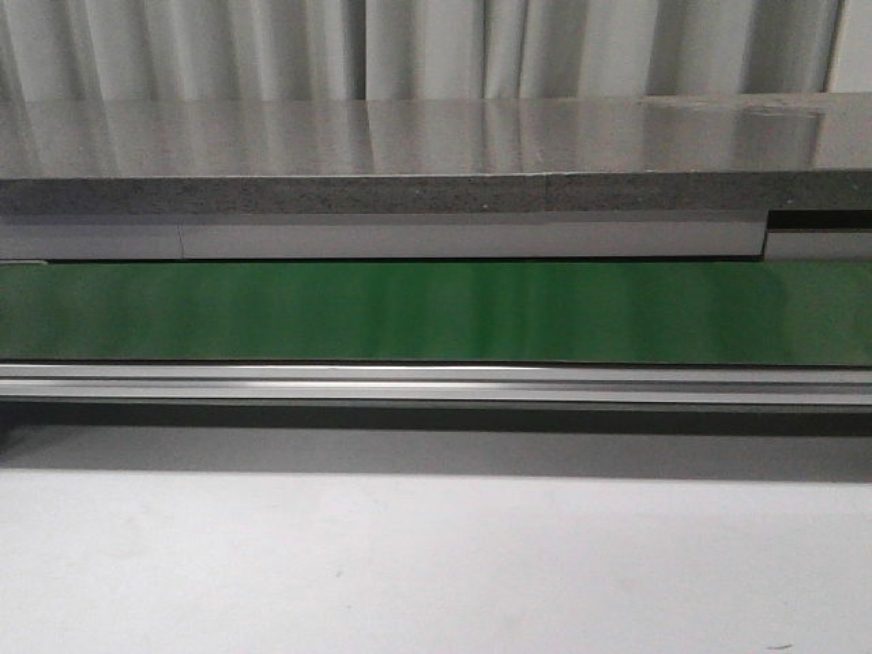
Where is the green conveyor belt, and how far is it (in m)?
(759, 311), 0.404 m
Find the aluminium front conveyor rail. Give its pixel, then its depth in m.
(19, 383), 0.374 m
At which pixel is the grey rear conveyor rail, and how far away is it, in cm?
(23, 237), 70.5 cm
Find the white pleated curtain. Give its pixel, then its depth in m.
(52, 51), 1.260 m
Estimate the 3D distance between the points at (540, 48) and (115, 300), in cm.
97.1
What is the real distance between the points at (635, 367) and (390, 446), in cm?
15.0
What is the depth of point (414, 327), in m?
0.397
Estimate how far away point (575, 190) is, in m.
0.643
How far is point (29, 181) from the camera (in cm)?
66.6
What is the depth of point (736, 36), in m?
1.175
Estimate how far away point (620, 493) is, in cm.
36.1
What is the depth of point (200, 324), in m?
0.401
